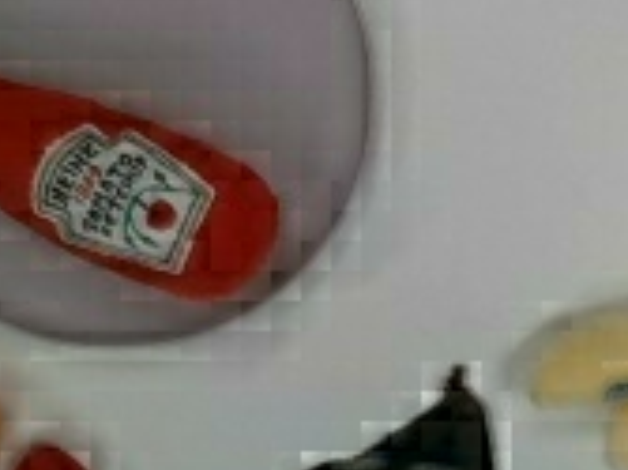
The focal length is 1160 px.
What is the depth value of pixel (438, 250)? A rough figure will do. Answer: 58 centimeters
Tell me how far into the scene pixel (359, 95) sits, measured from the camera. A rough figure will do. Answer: 58 centimeters
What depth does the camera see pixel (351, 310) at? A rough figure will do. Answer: 59 centimeters
